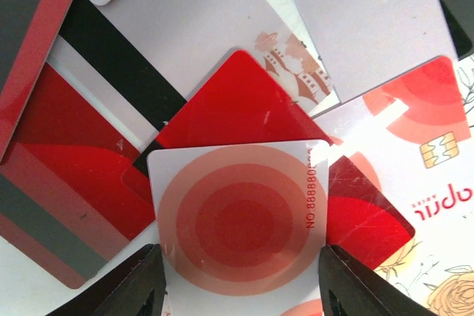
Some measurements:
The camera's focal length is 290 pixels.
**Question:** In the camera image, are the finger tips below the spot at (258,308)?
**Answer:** Nope.

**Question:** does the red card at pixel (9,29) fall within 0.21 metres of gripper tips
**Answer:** Yep.

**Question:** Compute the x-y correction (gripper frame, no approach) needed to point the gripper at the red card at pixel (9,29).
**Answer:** 0.064 metres to the left, 0.071 metres up.

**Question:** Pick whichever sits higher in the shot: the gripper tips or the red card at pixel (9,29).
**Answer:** The red card at pixel (9,29).

